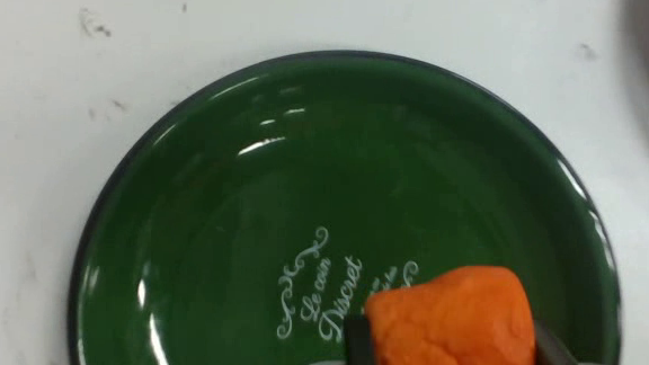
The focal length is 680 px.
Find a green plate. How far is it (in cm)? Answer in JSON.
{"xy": [322, 179], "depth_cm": 31.6}
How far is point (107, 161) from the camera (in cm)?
32.2
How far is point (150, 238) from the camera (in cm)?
30.1
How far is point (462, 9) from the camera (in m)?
0.341
